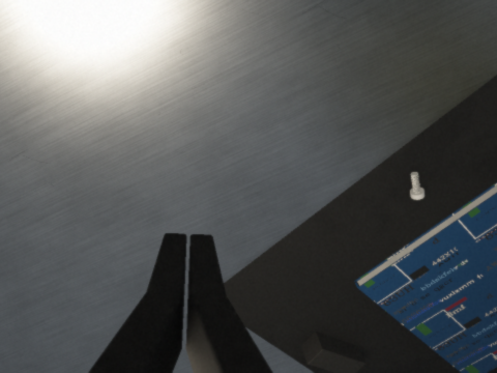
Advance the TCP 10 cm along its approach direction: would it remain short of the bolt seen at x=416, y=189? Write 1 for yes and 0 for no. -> 1
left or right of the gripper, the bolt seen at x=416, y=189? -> right
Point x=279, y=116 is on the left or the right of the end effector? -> right
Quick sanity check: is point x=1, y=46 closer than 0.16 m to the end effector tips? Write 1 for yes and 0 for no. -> 0
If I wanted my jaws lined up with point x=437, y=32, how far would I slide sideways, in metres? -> right: 0.178 m
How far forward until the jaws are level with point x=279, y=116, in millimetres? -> approximately 256 mm
